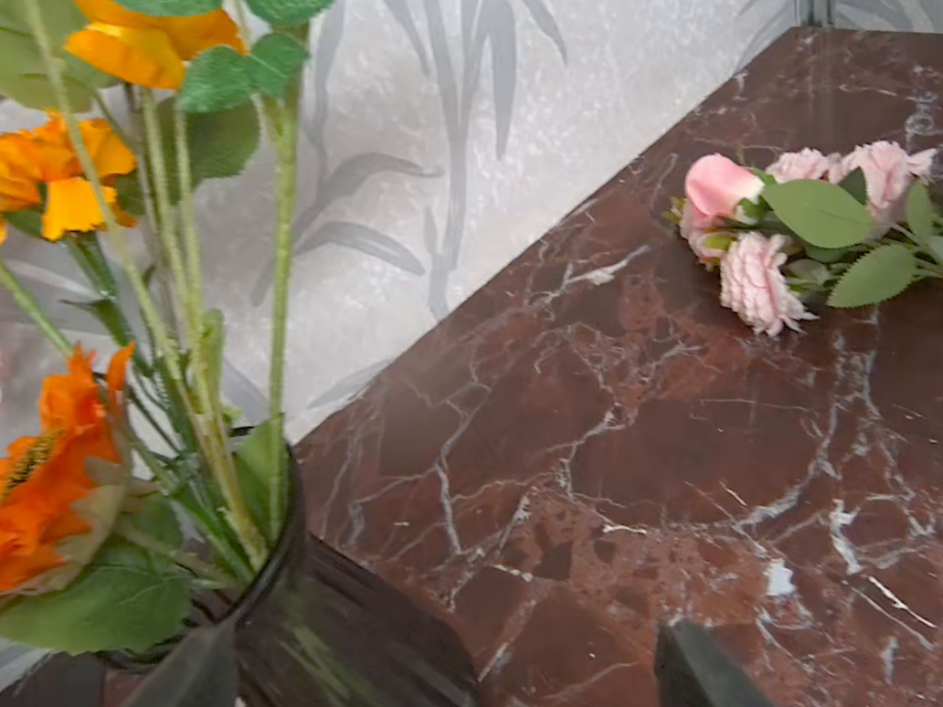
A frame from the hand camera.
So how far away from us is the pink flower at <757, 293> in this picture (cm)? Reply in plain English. The depth is 43.8 centimetres.
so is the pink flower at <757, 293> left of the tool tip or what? no
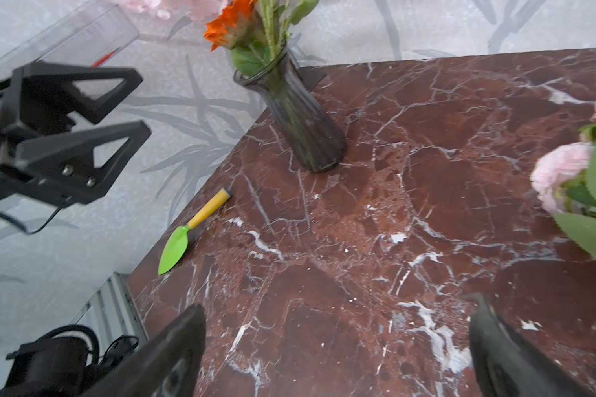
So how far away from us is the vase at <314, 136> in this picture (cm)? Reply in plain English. The depth is 45.9 centimetres.
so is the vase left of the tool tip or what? yes
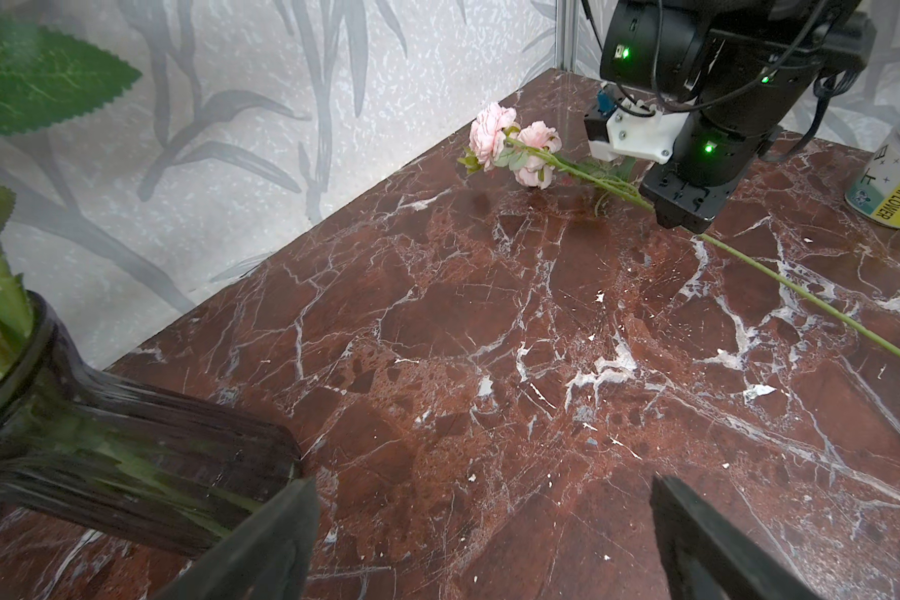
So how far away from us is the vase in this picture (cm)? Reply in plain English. The depth is 19.9 centimetres.
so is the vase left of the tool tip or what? yes
